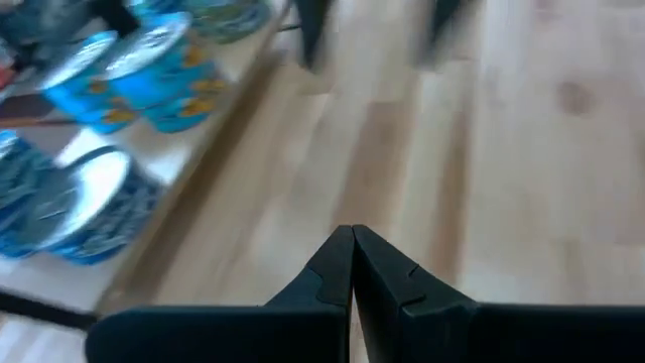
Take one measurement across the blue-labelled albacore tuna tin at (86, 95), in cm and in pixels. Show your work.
Real size ≈ 8.5 cm
Edges: (76, 49), (95, 130)
Apparent size = sqrt((95 - 76)^2 + (130 - 49)^2) = 83 px
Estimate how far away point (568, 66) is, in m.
0.24
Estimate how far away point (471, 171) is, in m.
0.22
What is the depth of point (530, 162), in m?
0.21
